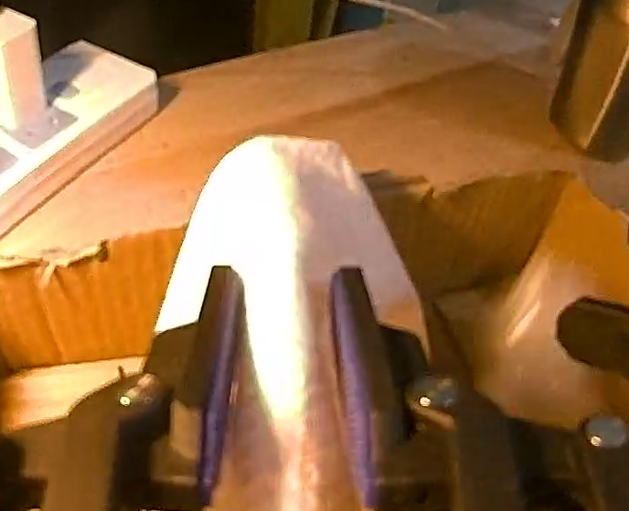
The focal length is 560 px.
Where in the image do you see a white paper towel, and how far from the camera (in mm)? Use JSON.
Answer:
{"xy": [283, 250], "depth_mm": 121}

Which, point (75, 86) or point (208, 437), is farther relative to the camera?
point (75, 86)

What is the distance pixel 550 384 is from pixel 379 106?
0.211 m

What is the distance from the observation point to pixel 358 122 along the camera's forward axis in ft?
1.119

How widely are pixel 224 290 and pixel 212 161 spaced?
203 millimetres

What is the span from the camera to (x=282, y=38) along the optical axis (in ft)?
2.843

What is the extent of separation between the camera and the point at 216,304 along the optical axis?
0.108 metres

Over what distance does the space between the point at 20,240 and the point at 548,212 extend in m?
0.249

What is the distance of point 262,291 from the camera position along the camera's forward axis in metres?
0.116

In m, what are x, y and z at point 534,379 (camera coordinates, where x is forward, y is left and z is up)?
(0.227, -0.095, -0.057)

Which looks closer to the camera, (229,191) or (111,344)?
(229,191)

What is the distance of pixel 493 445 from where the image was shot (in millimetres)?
73

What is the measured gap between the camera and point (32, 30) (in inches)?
9.03

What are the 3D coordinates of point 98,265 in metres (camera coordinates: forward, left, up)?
(0.173, 0.070, -0.005)

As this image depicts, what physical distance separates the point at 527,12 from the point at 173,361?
525 mm

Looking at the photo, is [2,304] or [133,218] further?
[133,218]

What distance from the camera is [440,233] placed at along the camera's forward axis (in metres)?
0.223

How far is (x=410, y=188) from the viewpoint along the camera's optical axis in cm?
20.2
